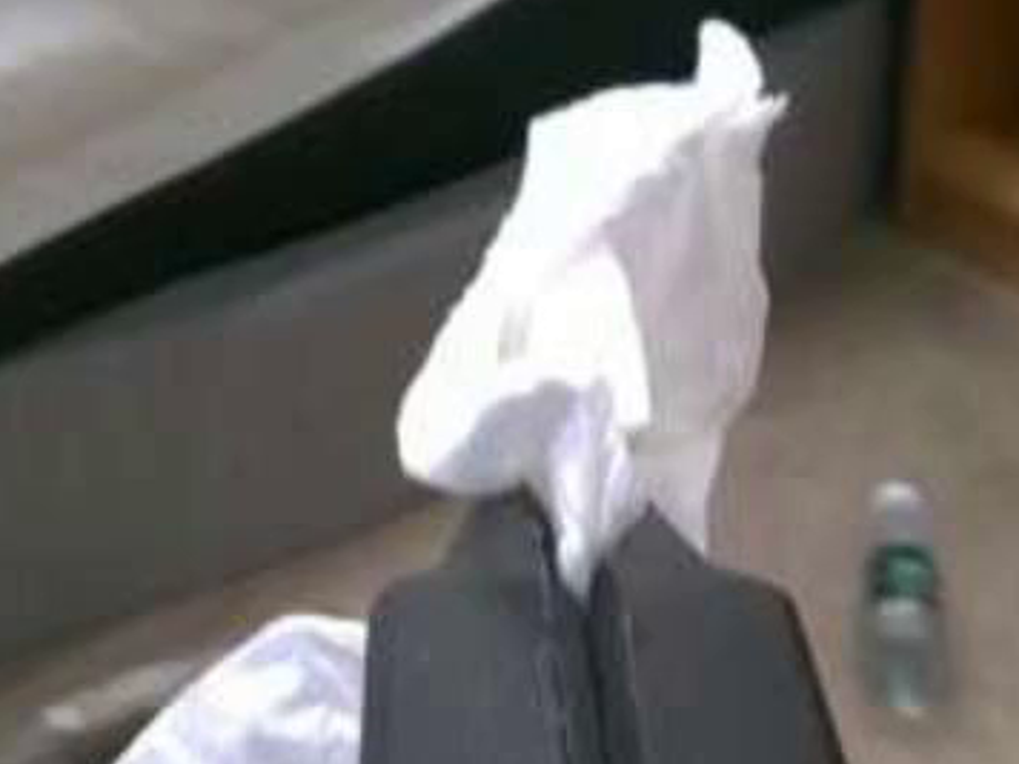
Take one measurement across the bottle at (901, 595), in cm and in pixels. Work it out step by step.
True size ≈ 15.9 cm
Edge pixels: (901, 482), (901, 713)
Size in the image = 713 - 482 = 231 px
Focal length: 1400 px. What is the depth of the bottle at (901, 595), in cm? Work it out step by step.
Distance from the camera = focal length * true size / size in the image = 1400 * 15.9 / 231 = 96.4 cm
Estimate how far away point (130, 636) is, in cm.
101.6
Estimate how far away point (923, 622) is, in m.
0.889
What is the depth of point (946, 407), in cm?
112.7
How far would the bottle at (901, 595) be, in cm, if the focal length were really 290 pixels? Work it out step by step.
Distance from the camera = focal length * true size / size in the image = 290 * 15.9 / 231 = 20.0 cm
